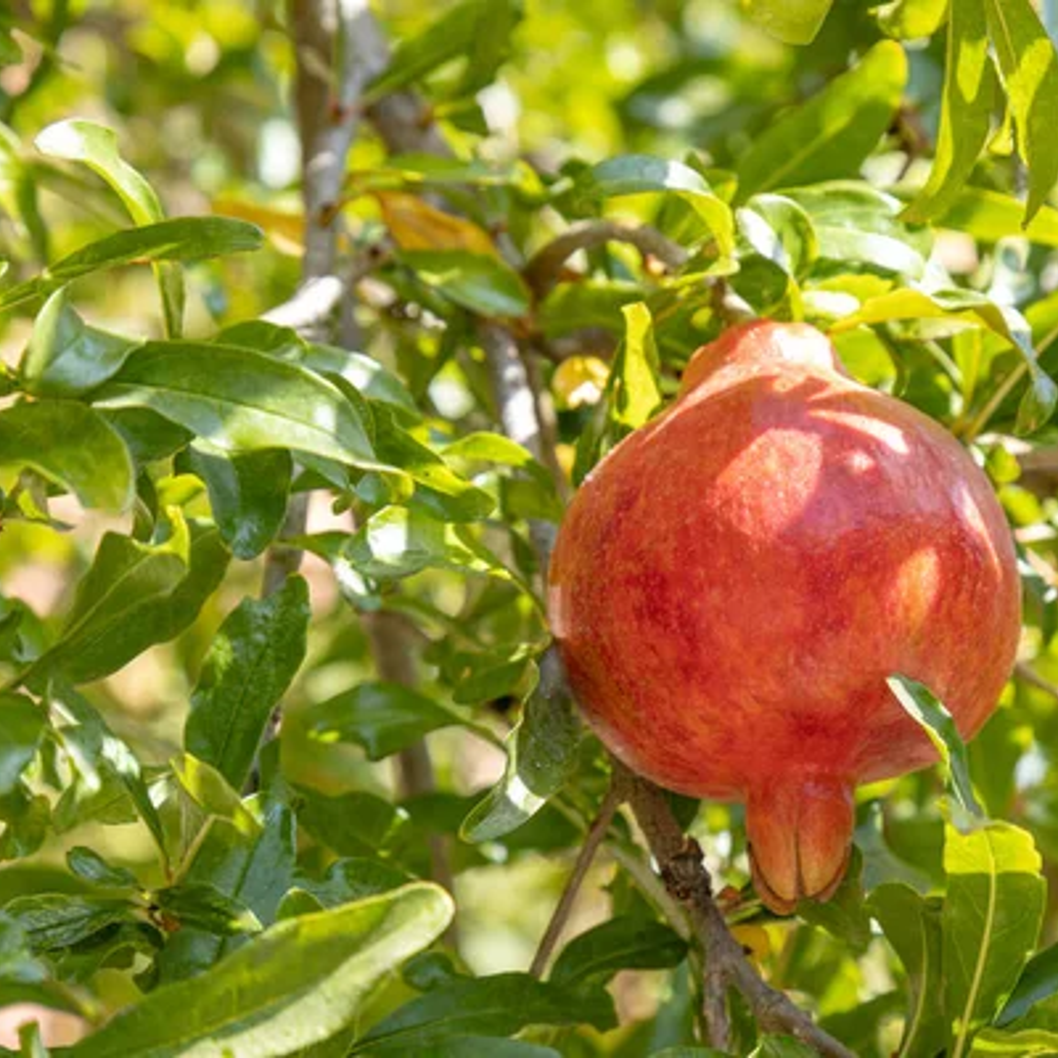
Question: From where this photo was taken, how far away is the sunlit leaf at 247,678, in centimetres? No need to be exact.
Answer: The camera is 58 cm from the sunlit leaf at 247,678.

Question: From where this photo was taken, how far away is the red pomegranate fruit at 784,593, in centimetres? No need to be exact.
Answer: The camera is 53 cm from the red pomegranate fruit at 784,593.

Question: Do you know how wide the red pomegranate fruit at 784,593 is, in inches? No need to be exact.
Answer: My estimate is 3 in.

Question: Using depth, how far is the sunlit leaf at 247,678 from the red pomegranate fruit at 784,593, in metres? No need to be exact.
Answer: Just about 0.11 m.

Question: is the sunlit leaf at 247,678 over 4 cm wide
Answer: no

